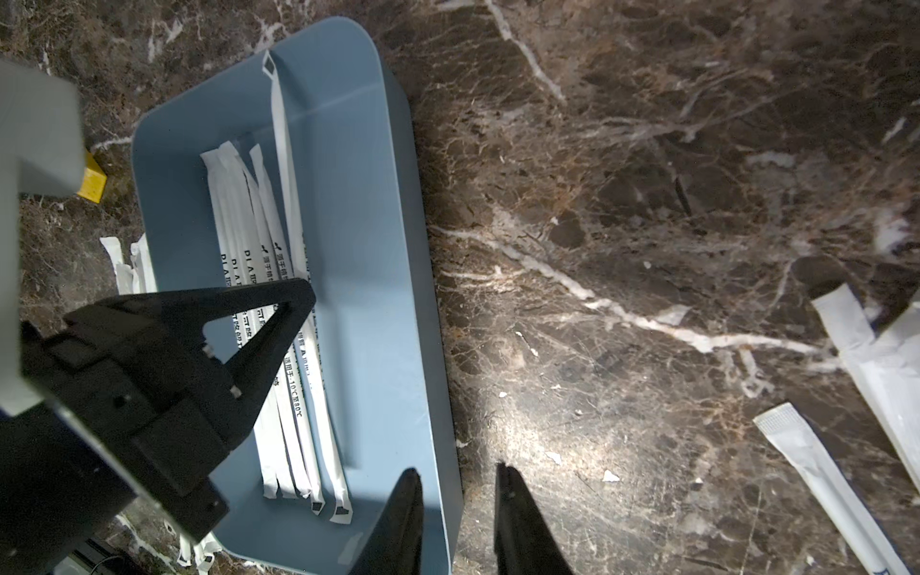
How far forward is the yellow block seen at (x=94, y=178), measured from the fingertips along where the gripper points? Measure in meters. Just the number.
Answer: 0.228
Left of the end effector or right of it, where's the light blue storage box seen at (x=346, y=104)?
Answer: left
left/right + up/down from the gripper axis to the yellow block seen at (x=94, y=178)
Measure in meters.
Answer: left: 0.317; up: 0.048
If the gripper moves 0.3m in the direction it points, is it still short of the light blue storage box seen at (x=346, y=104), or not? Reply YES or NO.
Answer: NO
